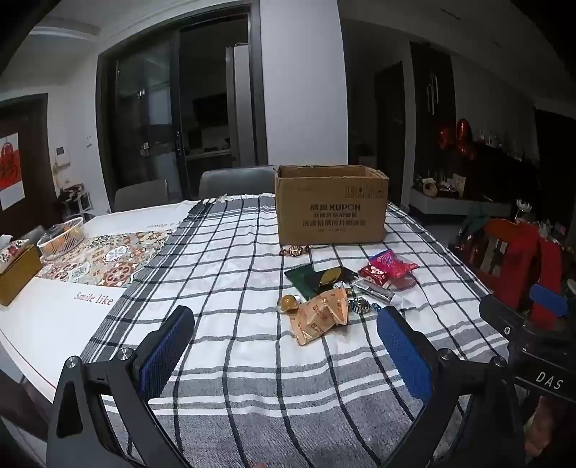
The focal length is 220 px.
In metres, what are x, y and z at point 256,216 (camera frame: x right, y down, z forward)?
(-0.088, -0.085, 0.657)

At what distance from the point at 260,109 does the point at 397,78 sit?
7.357 feet

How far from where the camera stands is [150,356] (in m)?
0.06

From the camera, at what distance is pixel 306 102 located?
4.334 ft

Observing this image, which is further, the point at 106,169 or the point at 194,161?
the point at 194,161

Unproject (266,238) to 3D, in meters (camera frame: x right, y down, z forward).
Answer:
(-0.044, -0.016, 0.524)

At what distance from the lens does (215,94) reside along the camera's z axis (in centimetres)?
226.7

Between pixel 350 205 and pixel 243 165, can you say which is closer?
pixel 350 205

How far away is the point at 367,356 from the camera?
22.9cm

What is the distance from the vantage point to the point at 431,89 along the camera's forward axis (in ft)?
5.46

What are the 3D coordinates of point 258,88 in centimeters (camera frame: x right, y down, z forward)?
(-19.0, -110.2, 126.4)

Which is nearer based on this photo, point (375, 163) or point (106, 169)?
point (106, 169)

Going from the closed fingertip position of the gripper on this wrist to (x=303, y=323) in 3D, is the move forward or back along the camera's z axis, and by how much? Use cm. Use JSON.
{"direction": "forward", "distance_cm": 14.0}

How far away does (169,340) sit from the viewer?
7.7 cm

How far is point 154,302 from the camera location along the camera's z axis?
0.33m

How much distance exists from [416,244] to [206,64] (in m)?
3.17

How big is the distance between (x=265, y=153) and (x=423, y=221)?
195.0 centimetres

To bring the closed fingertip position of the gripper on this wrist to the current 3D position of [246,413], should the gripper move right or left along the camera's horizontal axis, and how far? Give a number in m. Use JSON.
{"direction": "left", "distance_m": 0.040}

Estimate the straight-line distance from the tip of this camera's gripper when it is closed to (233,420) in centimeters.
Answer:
15.6

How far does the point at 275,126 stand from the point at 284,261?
4.297 ft

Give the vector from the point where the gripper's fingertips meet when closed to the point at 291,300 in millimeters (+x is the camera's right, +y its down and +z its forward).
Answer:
(8, 46, 181)

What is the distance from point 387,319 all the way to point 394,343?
0.01 meters

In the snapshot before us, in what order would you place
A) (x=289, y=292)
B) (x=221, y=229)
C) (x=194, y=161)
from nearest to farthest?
(x=289, y=292) → (x=221, y=229) → (x=194, y=161)

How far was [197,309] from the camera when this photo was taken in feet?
1.04

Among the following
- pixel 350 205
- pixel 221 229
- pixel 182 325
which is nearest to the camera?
pixel 182 325

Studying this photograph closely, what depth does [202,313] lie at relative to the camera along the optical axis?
310 millimetres

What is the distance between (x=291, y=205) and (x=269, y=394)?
13.23 inches
